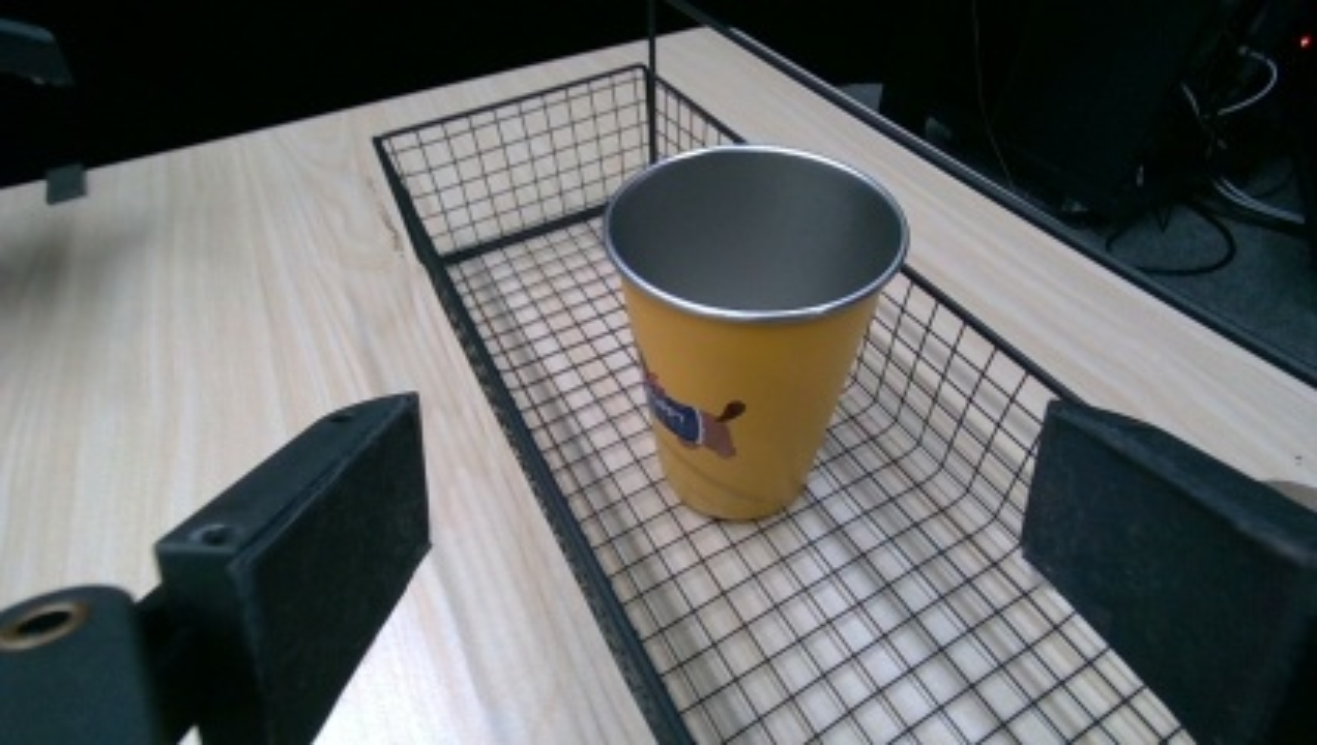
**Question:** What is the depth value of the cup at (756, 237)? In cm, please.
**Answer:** 24 cm

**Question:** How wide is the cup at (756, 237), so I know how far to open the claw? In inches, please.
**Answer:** 3 in

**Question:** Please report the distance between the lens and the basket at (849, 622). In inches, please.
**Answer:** 9 in

